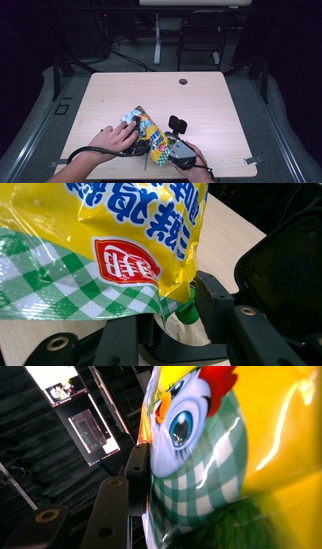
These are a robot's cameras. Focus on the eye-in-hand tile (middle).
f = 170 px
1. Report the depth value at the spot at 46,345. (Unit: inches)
~2.1 in
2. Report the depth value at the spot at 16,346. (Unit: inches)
~5.5 in
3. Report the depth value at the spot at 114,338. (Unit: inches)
~2.2 in
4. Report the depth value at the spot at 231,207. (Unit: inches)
~69.9 in
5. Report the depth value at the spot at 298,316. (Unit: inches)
~4.0 in
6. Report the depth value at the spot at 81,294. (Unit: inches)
~2.4 in
